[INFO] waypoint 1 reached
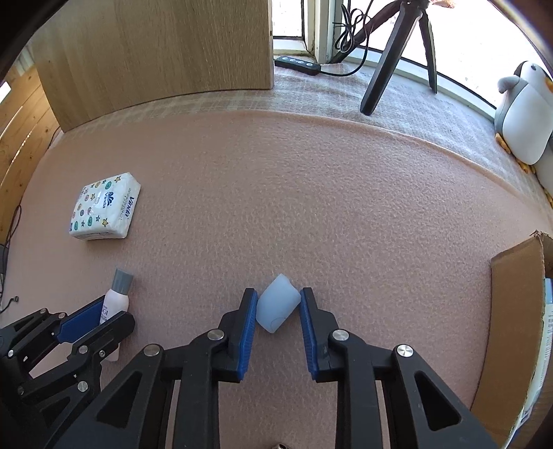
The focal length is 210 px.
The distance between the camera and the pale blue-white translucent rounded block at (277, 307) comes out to 12 centimetres.
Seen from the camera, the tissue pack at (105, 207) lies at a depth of 13 centimetres.
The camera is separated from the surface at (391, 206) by 14 centimetres.
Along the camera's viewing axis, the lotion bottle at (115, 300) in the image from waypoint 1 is 11 centimetres out.
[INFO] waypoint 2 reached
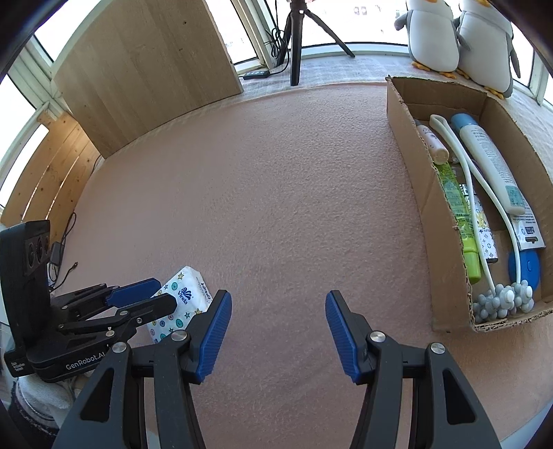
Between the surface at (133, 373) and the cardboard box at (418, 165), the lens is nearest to the surface at (133, 373).
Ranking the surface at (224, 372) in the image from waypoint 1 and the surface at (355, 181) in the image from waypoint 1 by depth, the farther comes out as the surface at (355, 181) in the image from waypoint 1.
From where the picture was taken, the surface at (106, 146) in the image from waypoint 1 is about 21 centimetres away.
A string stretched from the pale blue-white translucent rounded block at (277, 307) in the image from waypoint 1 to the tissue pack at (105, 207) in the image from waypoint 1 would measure 16 centimetres.
